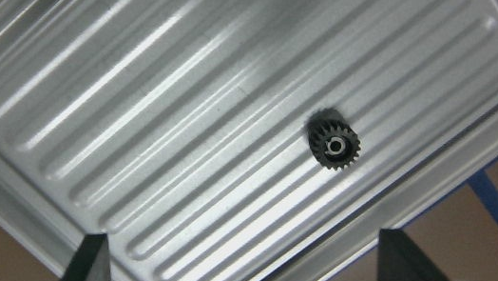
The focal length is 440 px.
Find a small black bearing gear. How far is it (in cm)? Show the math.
Position in the image: (334, 141)
Edges: (312, 117), (349, 163)
Span in the image = sqrt((349 - 312)**2 + (163 - 117)**2) = 59 px
Real span ~ 2.6 cm
Distance = focal length * real span / span in the image = 440 * 2.6 / 59 = 19.4 cm
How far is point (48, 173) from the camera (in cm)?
20.7
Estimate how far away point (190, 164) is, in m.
0.209
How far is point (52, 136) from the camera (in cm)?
20.3
